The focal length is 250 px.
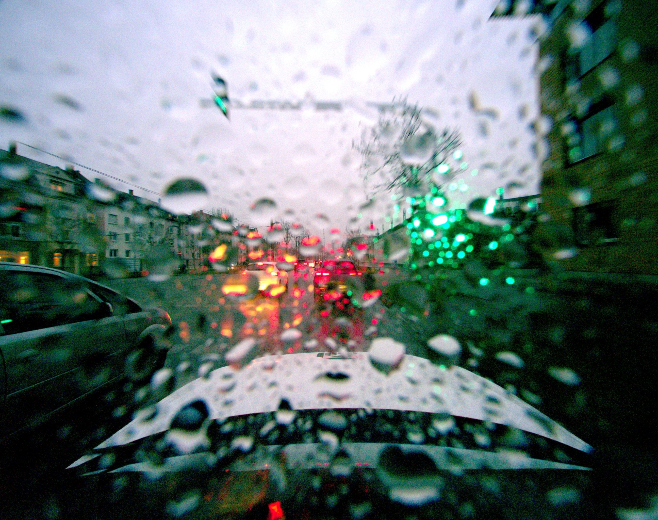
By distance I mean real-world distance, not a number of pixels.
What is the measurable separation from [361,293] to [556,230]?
371 inches

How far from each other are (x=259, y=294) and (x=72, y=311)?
8123mm

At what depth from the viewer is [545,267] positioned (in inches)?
447

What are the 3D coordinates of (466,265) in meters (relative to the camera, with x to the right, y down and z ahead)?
(15.68, 0.86, 29.00)

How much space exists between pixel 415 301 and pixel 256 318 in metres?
6.32

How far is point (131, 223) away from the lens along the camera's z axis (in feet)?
159

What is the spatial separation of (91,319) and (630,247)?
524 inches

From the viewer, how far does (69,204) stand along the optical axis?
1433 inches

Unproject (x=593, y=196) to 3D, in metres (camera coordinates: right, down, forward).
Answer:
(9.62, -2.27, 9.10)

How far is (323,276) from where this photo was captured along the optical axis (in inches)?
329

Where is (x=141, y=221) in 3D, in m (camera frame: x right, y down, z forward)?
(-39.46, -7.52, 50.62)

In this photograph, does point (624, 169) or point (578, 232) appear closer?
point (624, 169)

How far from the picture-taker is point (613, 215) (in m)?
8.47

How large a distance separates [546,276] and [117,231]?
2380 inches

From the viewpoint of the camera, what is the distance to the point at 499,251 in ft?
95.3

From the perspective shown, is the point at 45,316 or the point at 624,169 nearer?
the point at 45,316

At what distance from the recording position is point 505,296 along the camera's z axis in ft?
25.8

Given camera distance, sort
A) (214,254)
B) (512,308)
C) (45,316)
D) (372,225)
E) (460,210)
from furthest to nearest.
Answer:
(214,254)
(460,210)
(372,225)
(512,308)
(45,316)

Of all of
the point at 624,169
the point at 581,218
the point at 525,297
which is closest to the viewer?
the point at 525,297

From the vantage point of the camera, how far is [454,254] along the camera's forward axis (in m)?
29.2

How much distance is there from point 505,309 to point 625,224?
621 cm

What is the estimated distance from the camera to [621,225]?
8317 mm

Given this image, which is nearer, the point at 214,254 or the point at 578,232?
the point at 578,232
